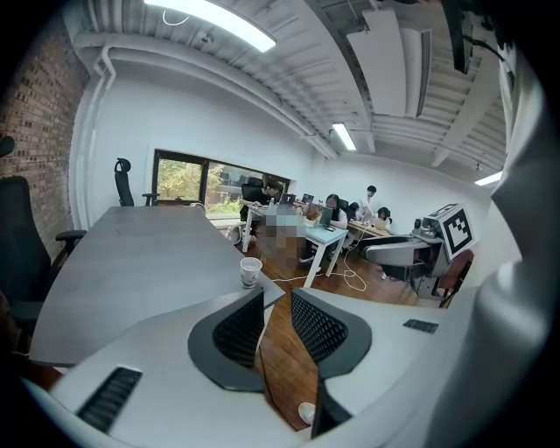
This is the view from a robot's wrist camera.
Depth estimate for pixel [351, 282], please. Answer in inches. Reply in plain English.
The depth of pixel [351, 282] is 65.4 inches.
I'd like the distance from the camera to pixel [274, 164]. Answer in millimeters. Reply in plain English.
Along the camera's viewing axis, pixel [274, 164] is 2873 millimeters out.
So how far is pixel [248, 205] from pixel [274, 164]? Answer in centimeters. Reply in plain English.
The actual distance between pixel [248, 205] and pixel [274, 164] is close to 165.3 centimeters.
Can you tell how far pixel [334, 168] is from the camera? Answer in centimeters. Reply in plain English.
The z-distance from the camera to pixel [334, 168] is 363.3 centimeters.
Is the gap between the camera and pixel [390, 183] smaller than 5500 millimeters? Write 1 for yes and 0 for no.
1
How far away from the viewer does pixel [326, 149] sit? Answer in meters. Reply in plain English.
Looking through the camera, pixel [326, 149] is about 3.020 meters away.
